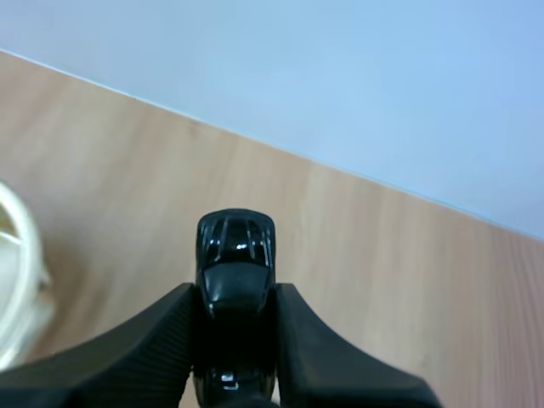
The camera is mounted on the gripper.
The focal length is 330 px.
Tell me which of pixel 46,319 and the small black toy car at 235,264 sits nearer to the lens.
small black toy car at 235,264

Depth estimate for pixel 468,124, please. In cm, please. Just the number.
26.2

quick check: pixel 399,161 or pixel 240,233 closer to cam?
pixel 240,233

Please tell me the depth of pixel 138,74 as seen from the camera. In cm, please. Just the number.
31.4

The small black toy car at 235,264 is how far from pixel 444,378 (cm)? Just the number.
27.1

